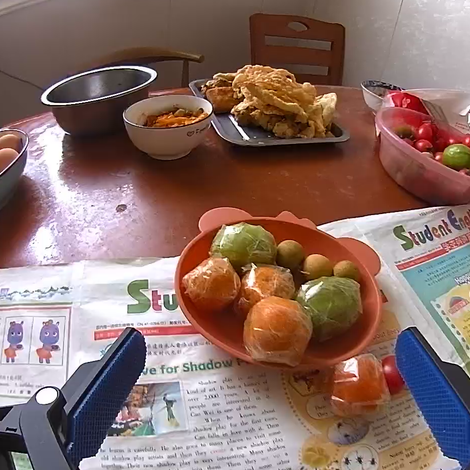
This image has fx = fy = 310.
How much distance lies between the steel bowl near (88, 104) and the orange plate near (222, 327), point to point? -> 341 mm
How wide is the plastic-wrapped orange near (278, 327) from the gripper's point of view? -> 39 mm
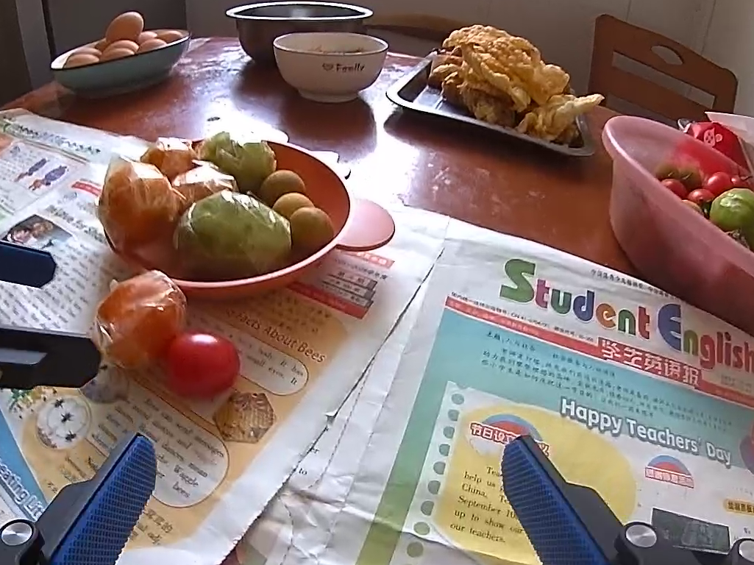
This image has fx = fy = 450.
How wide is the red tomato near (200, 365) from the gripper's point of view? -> 30 mm
